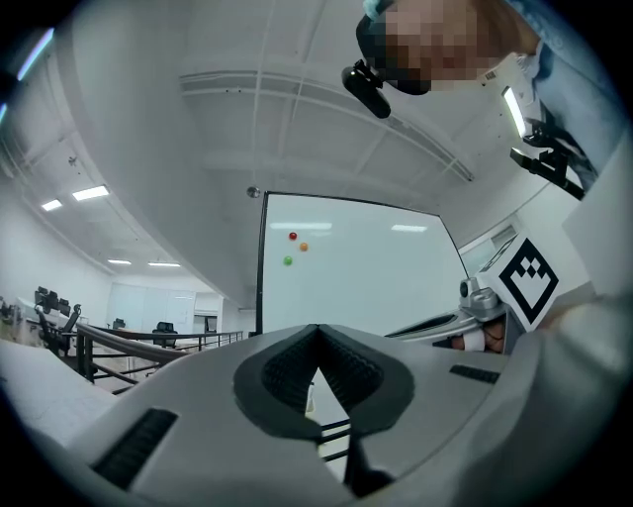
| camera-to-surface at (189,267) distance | 2.25 m. |
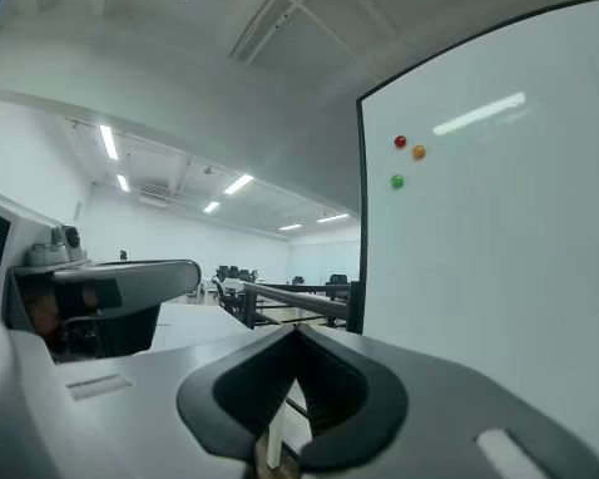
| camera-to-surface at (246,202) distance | 5.23 m. |
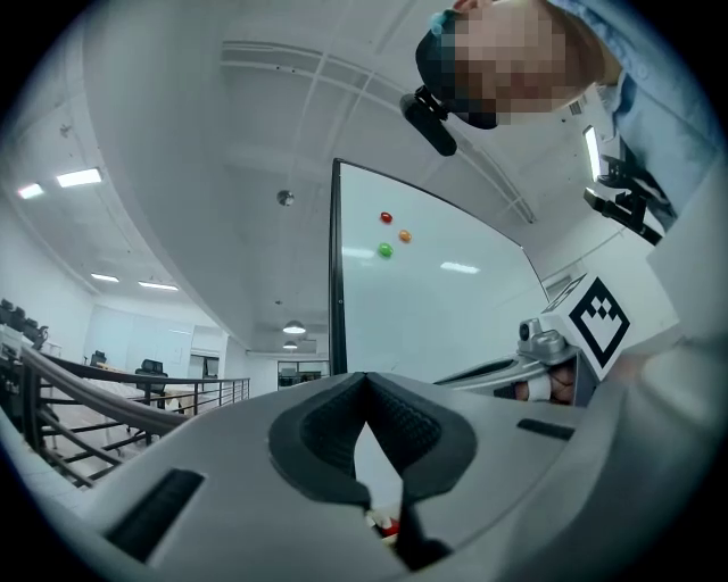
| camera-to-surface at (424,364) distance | 0.24 m. |
